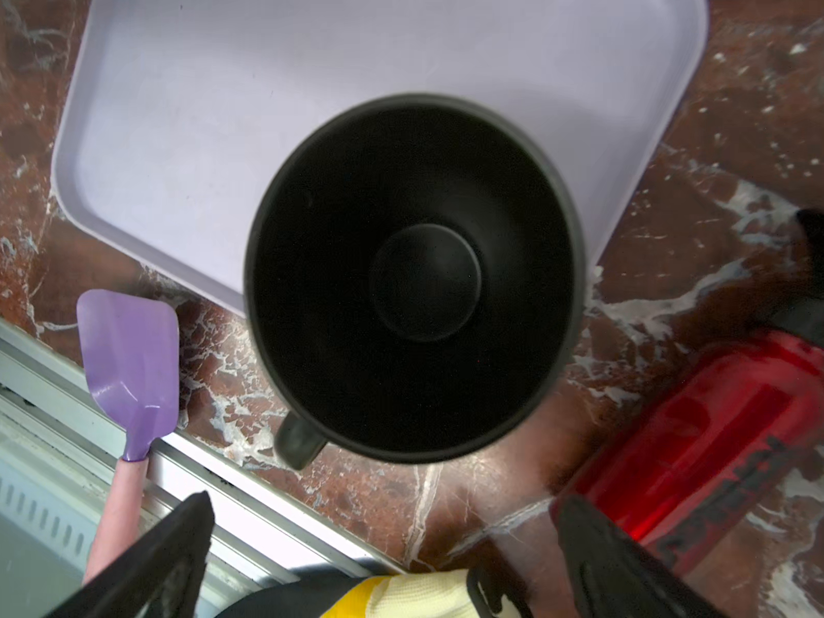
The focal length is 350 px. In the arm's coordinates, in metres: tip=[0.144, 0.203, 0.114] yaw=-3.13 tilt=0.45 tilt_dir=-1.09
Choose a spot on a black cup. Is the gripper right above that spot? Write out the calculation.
Black cup: at (415, 264)
Where the gripper would land: (416, 392)
Offset right in the picture ≈ 0.001 m
Offset up in the picture ≈ 0.067 m
Picture right, in the arm's axes = (cos(yaw), sin(yaw)) = (cos(-3.13), sin(-3.13)) = (-1.000, -0.012)
Picture up, in the arm's axes = (-sin(yaw), cos(yaw)) = (0.012, -1.000)
Move = offset right × picture right + offset up × picture up = 0.001 × (-1.000, -0.012) + 0.067 × (0.012, -1.000) = (0.000, -0.067) m
Goal = tip + move = (0.144, 0.203) + (0.000, -0.067) = (0.144, 0.136) m
Length of the move = √(0.000² + (-0.067)²) = 0.067 m
Lined up (within 0.02 m)? 0.067 ≥ 0.02, so no
